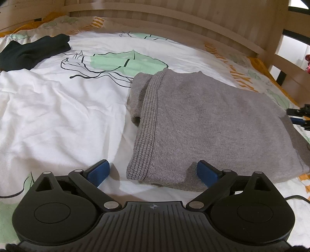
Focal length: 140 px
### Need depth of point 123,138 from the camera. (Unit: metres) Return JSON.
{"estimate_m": 0.151}

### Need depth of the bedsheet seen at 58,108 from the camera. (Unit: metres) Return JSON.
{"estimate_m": 0.160}

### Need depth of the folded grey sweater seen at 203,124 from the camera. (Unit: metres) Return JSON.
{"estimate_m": 0.168}

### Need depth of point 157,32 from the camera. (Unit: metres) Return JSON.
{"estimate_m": 0.745}

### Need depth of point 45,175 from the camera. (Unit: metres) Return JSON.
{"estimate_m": 0.074}

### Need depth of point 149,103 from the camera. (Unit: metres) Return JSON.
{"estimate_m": 0.169}

